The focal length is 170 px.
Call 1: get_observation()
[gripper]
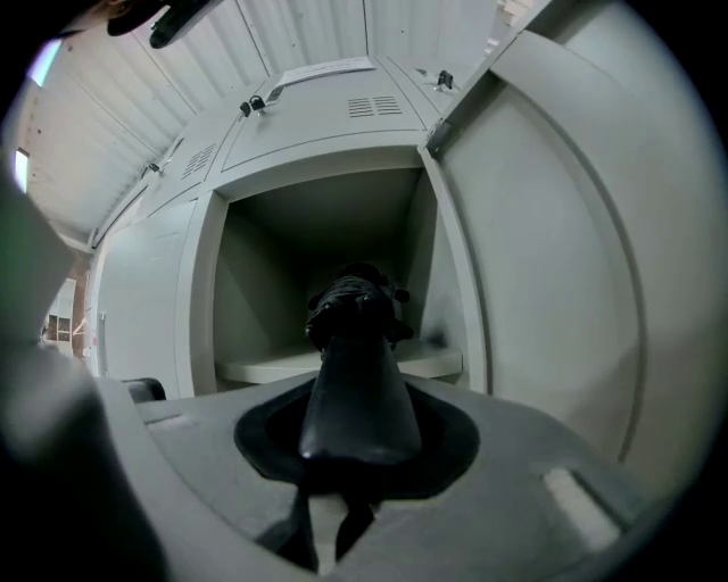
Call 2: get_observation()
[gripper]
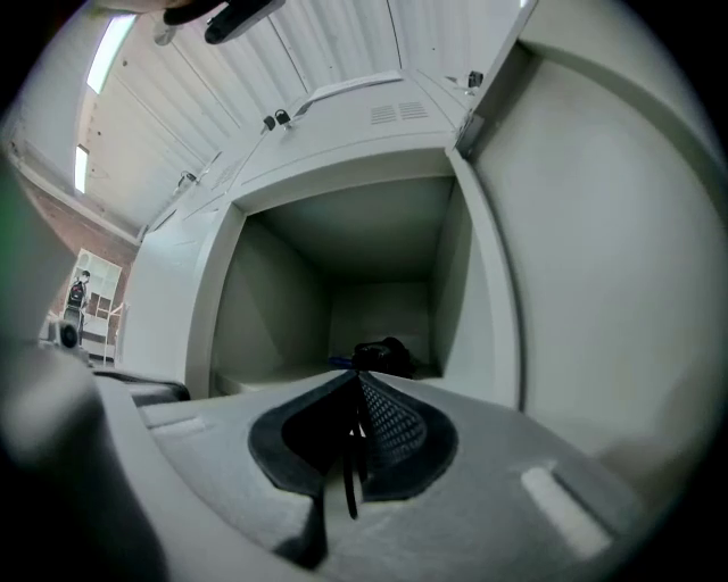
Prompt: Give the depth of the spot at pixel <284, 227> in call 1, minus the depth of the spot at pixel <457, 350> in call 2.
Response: 12.3 centimetres

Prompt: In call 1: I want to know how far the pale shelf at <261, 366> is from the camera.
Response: approx. 16.6 centimetres

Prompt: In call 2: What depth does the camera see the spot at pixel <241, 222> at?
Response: approx. 18.3 centimetres

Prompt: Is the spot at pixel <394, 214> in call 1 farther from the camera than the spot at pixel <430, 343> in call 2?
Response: nope

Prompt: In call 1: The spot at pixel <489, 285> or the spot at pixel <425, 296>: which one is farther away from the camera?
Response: the spot at pixel <425, 296>

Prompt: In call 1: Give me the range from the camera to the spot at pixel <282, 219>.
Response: approx. 29.1 centimetres

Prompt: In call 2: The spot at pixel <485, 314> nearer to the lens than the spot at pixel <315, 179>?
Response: yep

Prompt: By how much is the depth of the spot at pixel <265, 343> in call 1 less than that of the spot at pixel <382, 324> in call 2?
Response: 20.0 centimetres

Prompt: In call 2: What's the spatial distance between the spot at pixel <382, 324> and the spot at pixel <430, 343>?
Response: approx. 14.1 centimetres

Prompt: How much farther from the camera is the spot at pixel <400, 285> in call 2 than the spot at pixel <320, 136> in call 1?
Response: 34.6 centimetres

